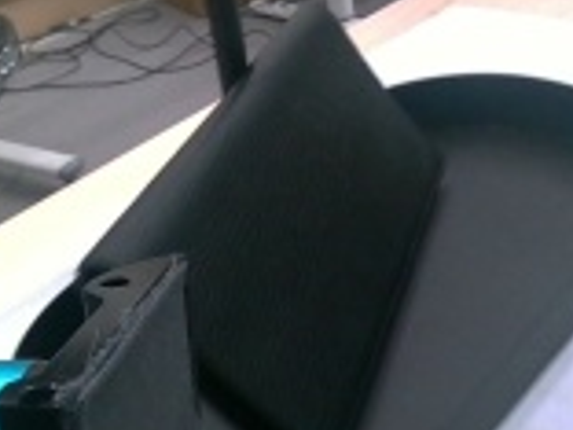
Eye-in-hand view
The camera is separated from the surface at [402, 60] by 515 millimetres.
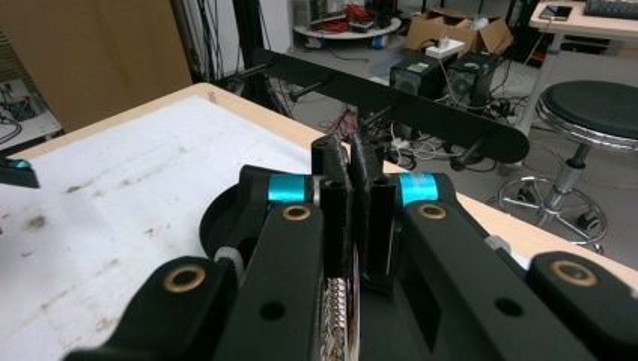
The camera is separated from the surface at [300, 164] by 491 millimetres.
